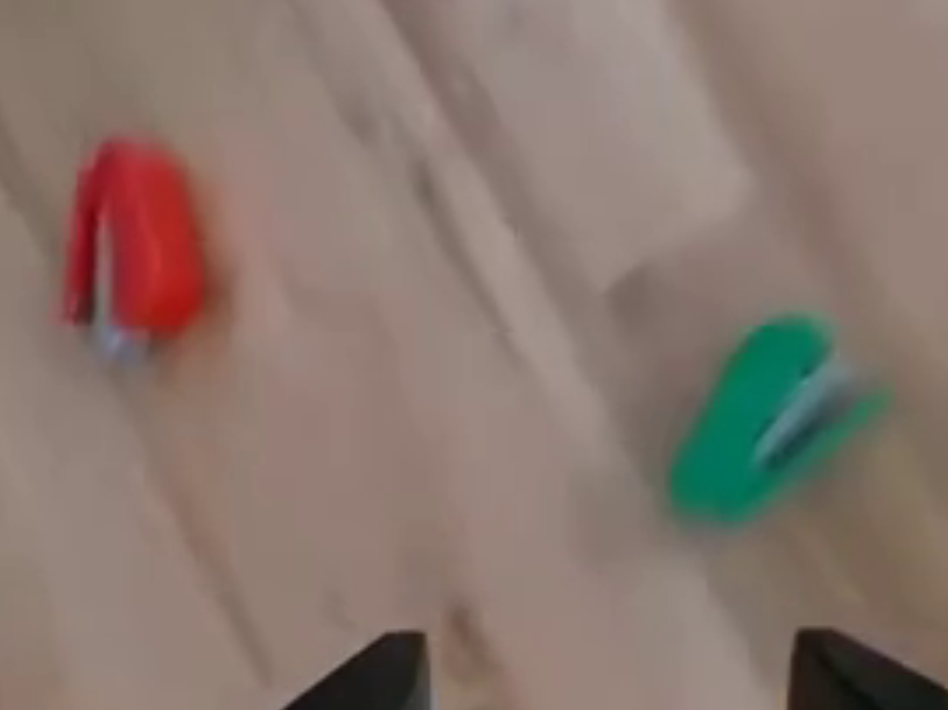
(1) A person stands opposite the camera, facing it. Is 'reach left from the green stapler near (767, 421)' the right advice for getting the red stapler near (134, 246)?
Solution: no
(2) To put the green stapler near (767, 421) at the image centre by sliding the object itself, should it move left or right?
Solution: left
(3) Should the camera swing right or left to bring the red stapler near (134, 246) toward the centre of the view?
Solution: left
